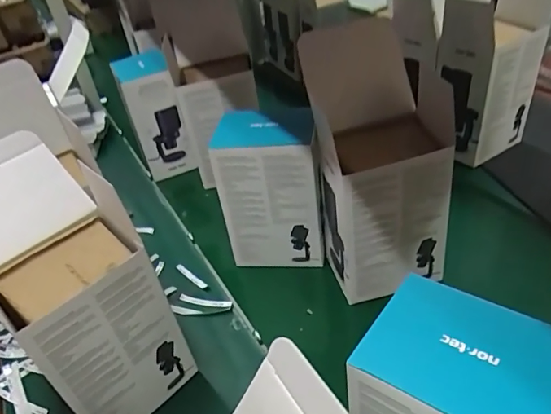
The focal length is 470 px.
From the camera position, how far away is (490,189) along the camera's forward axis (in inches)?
34.51

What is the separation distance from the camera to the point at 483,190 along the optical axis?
0.879 meters

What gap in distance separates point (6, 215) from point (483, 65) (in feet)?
2.487

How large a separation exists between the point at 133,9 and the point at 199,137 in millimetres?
580

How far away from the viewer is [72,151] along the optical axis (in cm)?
70.0

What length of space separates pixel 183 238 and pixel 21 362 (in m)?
0.334

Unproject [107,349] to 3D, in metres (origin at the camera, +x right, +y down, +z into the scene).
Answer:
(-0.186, 0.157, 0.510)

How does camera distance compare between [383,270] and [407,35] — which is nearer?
[383,270]

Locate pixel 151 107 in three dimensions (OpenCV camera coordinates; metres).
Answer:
(-0.254, -0.203, 0.981)

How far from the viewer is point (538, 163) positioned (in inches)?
38.65

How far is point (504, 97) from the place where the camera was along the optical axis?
0.875m

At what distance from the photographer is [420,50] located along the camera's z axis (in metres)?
0.916

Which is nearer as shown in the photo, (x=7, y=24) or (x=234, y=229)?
(x=234, y=229)

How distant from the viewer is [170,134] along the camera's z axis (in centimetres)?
102.4

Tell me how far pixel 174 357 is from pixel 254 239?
0.240 meters

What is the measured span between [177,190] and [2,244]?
0.591 meters

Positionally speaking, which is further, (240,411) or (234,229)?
(234,229)

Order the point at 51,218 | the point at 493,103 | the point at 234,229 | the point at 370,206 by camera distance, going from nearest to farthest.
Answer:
the point at 51,218, the point at 370,206, the point at 234,229, the point at 493,103

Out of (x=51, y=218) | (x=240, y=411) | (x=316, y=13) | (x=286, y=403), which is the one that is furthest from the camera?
(x=316, y=13)

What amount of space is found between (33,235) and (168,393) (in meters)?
0.259

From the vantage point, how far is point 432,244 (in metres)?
0.677

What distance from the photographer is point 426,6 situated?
788 mm

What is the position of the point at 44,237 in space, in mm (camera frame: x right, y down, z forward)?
(-266, 36, 539)
